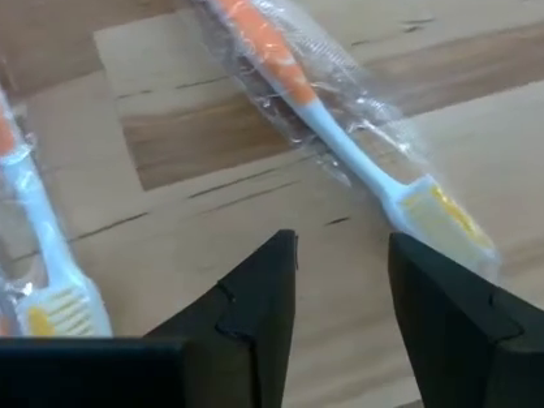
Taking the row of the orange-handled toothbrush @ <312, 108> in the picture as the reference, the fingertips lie below it.
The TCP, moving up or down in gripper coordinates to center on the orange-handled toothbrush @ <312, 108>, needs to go 0.03 metres up.
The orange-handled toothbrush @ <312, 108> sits 0.04 metres from the gripper's fingertips.
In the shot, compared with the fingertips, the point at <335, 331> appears lower.
